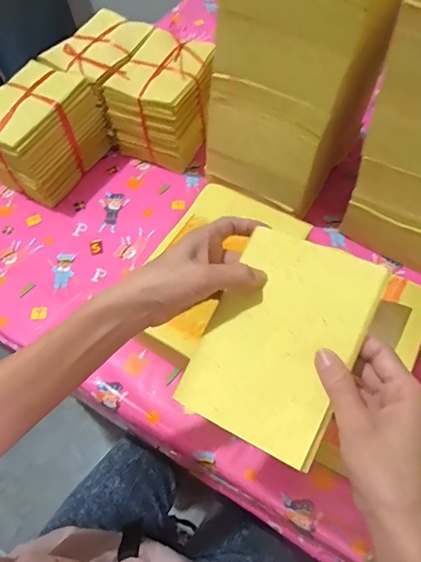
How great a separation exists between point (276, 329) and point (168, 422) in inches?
8.82

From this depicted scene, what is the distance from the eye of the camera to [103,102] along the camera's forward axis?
66.0 cm

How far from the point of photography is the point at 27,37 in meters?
1.306

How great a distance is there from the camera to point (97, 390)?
517 millimetres

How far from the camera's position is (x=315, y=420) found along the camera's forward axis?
0.306 m

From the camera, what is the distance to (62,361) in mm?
333

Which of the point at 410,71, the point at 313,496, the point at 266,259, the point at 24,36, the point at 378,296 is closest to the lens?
the point at 378,296

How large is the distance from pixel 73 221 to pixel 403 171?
0.461 m

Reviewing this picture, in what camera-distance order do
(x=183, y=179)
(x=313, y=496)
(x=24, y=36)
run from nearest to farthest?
(x=313, y=496) < (x=183, y=179) < (x=24, y=36)

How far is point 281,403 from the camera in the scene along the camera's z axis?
31.8 centimetres

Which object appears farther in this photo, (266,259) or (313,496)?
(313,496)

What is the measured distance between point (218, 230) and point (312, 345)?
0.125 metres

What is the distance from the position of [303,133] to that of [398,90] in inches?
5.75

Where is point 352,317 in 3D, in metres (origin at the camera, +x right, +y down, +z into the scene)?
(0.107, 0.027, 0.323)

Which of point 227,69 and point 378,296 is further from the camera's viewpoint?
point 227,69

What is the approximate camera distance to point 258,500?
1.492 feet

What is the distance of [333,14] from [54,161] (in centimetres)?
41.6

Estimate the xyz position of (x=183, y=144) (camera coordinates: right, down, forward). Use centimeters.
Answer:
(-4.1, -21.0, 65.9)

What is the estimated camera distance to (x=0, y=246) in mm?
639

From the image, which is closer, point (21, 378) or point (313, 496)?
point (21, 378)

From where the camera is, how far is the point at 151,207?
0.664m

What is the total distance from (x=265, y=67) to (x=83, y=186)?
1.118 feet

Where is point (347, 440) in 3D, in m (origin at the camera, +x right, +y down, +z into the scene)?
(0.091, 0.106, 0.285)
